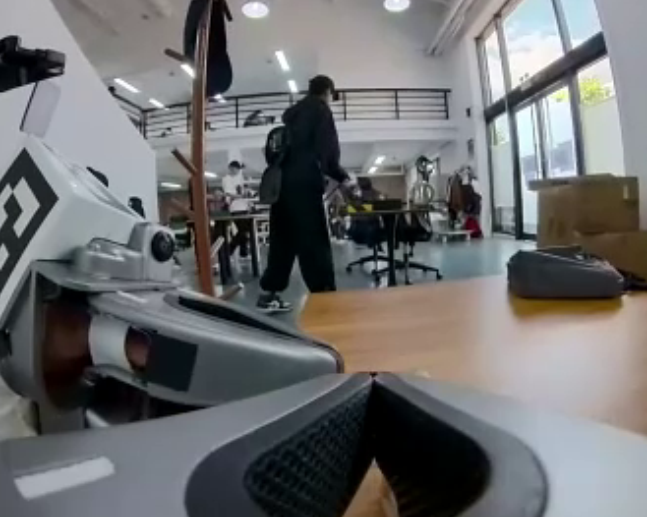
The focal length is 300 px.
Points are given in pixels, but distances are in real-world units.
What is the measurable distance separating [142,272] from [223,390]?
0.09 m

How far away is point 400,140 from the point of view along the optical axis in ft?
18.11

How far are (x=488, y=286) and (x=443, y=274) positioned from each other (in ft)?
7.12

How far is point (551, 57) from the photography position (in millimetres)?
2832

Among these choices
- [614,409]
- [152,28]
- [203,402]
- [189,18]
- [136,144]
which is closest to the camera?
[203,402]

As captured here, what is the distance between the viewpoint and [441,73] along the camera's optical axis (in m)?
5.17

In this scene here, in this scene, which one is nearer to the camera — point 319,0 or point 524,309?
point 524,309

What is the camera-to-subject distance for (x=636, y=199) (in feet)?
5.01

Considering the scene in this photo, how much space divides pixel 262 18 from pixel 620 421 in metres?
7.03

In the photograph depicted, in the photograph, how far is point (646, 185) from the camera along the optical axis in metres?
1.71

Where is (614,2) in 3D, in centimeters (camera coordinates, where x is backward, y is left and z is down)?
(-141.4, -275.4, -247.4)

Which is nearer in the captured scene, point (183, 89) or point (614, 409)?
point (614, 409)

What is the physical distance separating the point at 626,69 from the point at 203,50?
353.2 centimetres

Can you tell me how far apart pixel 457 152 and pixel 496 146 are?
84.2 centimetres

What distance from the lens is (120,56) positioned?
5276 mm

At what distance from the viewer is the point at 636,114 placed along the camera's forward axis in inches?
65.14

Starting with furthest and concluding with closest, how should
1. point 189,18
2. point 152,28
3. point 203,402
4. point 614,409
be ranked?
point 152,28, point 189,18, point 614,409, point 203,402

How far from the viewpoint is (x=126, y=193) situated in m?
3.97

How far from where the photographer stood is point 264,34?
507.5cm

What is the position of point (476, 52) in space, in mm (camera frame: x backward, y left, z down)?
(-4473, -2884, -4021)

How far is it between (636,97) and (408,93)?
437.5cm

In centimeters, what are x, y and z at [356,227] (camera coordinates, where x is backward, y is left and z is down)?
(-325.3, -36.3, -34.3)

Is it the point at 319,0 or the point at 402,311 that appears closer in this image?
the point at 402,311
